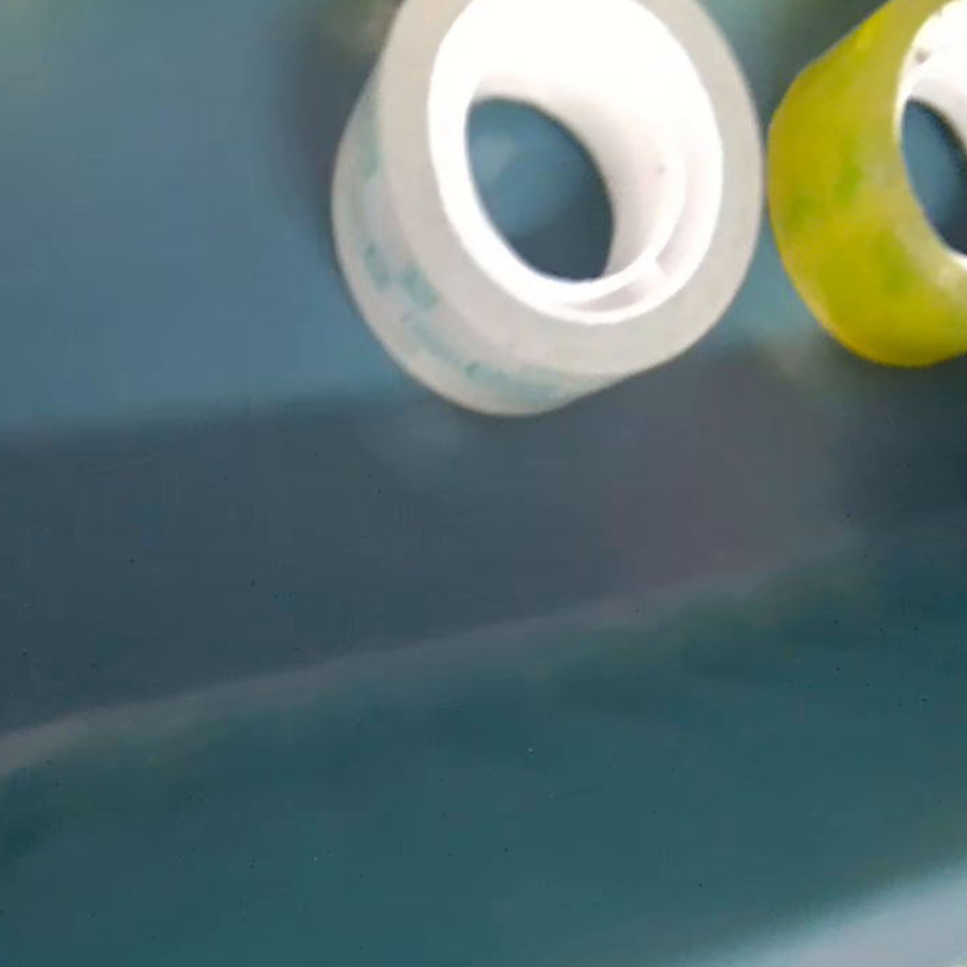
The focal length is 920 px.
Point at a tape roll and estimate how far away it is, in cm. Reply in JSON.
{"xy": [545, 14], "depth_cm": 10.5}
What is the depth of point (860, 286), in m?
0.125
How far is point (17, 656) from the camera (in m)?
0.098
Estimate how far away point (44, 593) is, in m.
0.099
